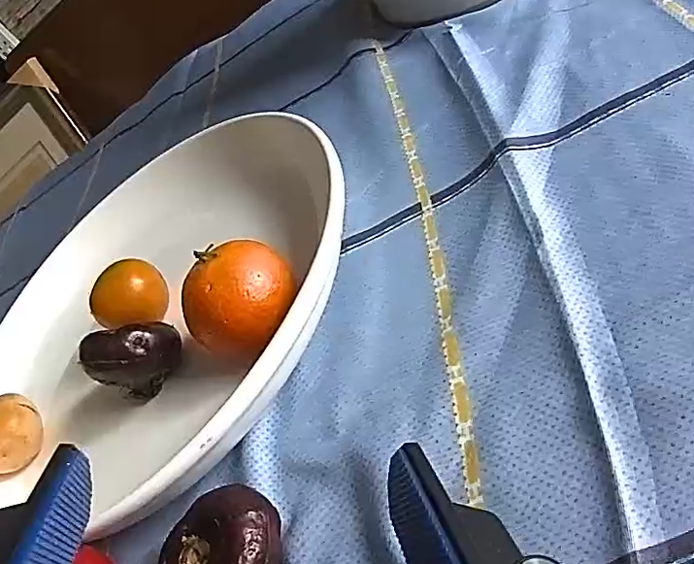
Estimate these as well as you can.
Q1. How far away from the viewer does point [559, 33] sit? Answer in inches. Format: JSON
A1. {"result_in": 10.8}

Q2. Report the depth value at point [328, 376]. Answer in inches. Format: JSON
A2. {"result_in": 8.6}

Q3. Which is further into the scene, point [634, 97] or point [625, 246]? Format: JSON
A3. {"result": "point [634, 97]"}

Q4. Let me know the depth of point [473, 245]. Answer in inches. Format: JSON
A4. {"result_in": 8.7}

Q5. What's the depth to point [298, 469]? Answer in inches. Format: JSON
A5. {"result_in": 7.8}

